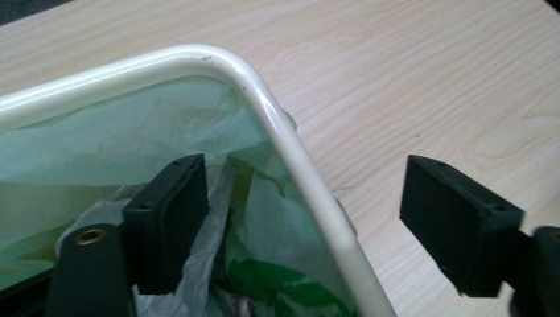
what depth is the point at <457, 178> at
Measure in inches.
About 3.2 inches.
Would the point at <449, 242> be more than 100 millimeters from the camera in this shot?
no
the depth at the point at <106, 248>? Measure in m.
About 0.060 meters.
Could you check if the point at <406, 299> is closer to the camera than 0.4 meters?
yes
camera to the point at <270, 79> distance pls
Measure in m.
It's about 0.278 meters away.
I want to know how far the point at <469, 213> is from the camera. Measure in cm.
7.2 centimeters from the camera.
